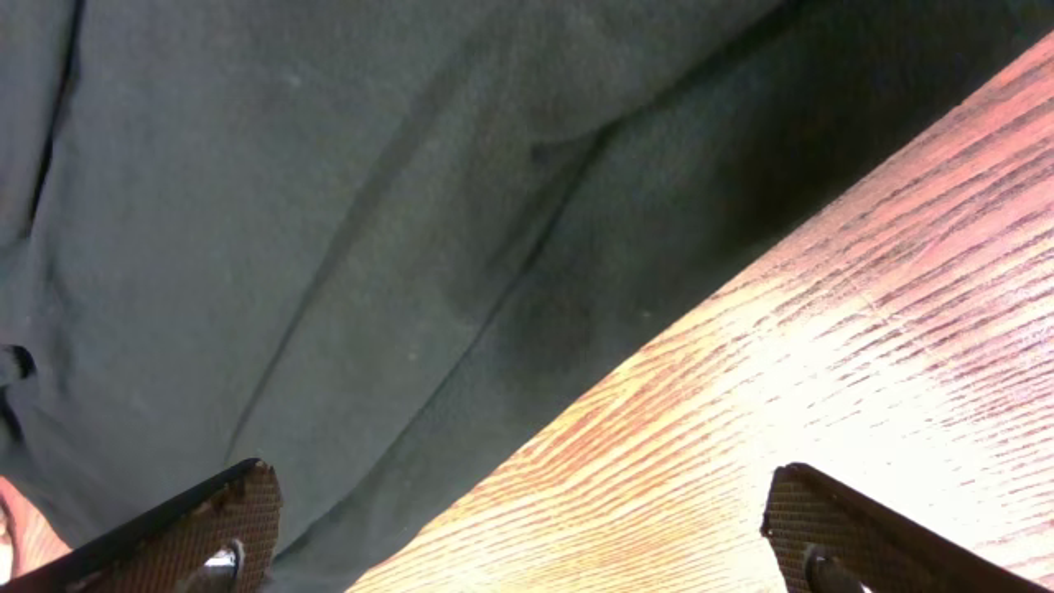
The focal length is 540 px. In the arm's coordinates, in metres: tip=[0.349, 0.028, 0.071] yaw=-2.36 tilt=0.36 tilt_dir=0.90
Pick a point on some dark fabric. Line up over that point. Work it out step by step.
Dark fabric: pixel (371, 211)
Going straight down, the gripper lands at: (615, 299)
Offset right in the picture ≈ -0.087 m
Offset up in the picture ≈ 0.016 m
Picture right, in the arm's axes = (cos(yaw), sin(yaw)) = (cos(-2.36), sin(-2.36)) = (-0.710, -0.704)
Picture up, in the arm's axes = (-sin(yaw), cos(yaw)) = (0.704, -0.710)
Move = offset right × picture right + offset up × picture up = -0.087 × (-0.710, -0.704) + 0.016 × (0.704, -0.710) = (0.073, 0.050) m
Target = tip + move = (0.349, 0.028) + (0.073, 0.050) = (0.422, 0.078) m
Length of the move = √(0.073² + 0.050²) = 0.088 m
Already lined up (within 0.02 m)? 0.088 ≥ 0.02, so no
